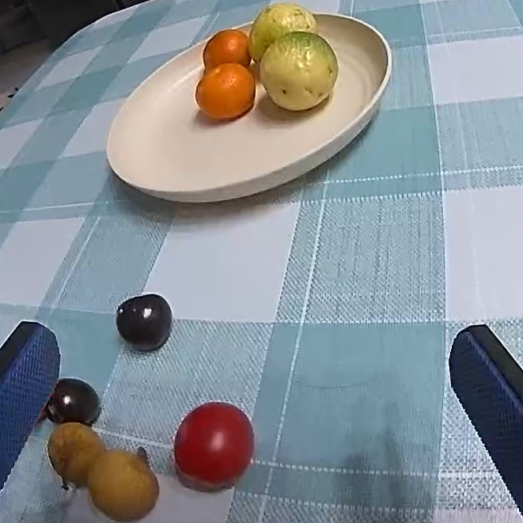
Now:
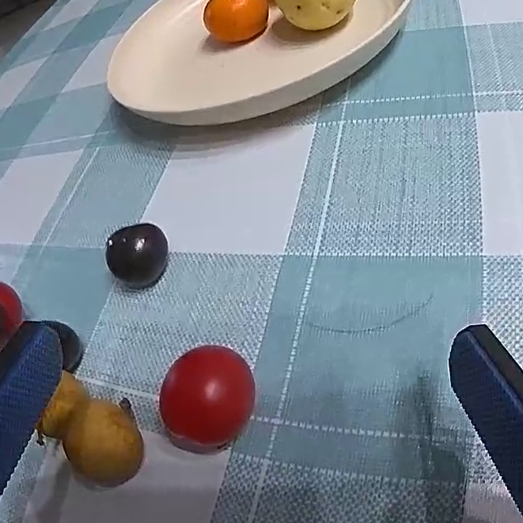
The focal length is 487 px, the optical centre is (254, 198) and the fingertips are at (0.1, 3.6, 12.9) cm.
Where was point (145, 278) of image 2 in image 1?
[152, 342]
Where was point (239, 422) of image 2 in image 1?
[241, 465]
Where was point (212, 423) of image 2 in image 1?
[218, 467]
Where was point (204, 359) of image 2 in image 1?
[209, 414]
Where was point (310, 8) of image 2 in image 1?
[294, 92]
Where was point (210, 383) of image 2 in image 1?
[216, 434]
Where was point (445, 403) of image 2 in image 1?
[414, 444]
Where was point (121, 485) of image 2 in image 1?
[138, 521]
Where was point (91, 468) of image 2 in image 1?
[111, 507]
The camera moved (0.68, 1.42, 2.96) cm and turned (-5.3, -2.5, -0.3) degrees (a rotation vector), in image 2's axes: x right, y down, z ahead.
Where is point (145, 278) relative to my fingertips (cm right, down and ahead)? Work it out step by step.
In image 1: (152, 342)
Lens distortion: too large to triangulate
Estimated depth: about 19.8 cm
Right of the camera = (x - centre x) * depth / focal length = (145 - 254) * 19.8 / 487 = -4.4 cm
Down from the camera = (y - centre y) * depth / focal length = (278 - 198) * 19.8 / 487 = 3.3 cm
From the fingertips = (right, down, depth) - fingertips = (-4.4, 3.3, 19.8) - (0.1, 3.6, 12.9) = (-4.5, -0.3, 6.9) cm
If I closed now, would that point be between the fingertips? no
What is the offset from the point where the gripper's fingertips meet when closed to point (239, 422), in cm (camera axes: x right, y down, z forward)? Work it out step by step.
In image 1: (241, 465)
Lens distortion: significant, but it mostly cancels in the depth
Without the rotation = (241, 465) rotated by (5.3, 2.5, 0.3) degrees = (261, 409)
Parallax in x = 261 - 239 = 22 px
Pixels from centre = 261 - 254 = 7 px
Depth = (focal length * move right - pixels from centre * move ahead) / parallax = (487 * 0.68 - 7 * 2.96) / 22 = (331.16 - 20.72) / 22 = 310.44 / 22 = 14.1 cm
Right of the camera: about -0.5 cm
Down from the camera: about 7.0 cm
From the fingertips = (right, down, depth) - fingertips = (-0.5, 7.0, 14.1) - (0.1, 3.6, 12.9) = (-0.6, 3.4, 1.2) cm
If I closed now, would that point be between the fingertips? no
